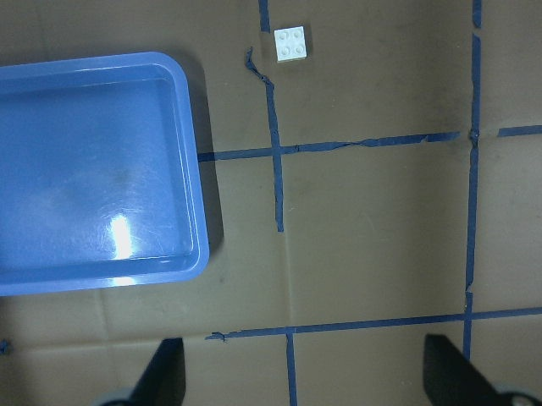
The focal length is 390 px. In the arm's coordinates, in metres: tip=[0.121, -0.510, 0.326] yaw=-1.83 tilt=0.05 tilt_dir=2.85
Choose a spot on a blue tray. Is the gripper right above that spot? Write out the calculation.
Blue tray: pixel (102, 205)
Spot straight below the gripper: (283, 207)
Error right in the image ≈ -0.222 m
Error up in the image ≈ 0.008 m
Image right, in the arm's axes = (cos(yaw), sin(yaw)) = (cos(-1.83), sin(-1.83)) = (-0.256, -0.967)
Image up, in the arm's axes = (-sin(yaw), cos(yaw)) = (0.967, -0.256)
Move = error right × image right + error up × image up = -0.222 × (-0.256, -0.967) + 0.008 × (0.967, -0.256) = (0.065, 0.213) m
New position = tip + move = (0.121, -0.510) + (0.065, 0.213) = (0.186, -0.297) m
Length of the move = √(0.065² + 0.213²) = 0.223 m
Lined up (within 0.02 m)? 0.223 ≥ 0.02, so no
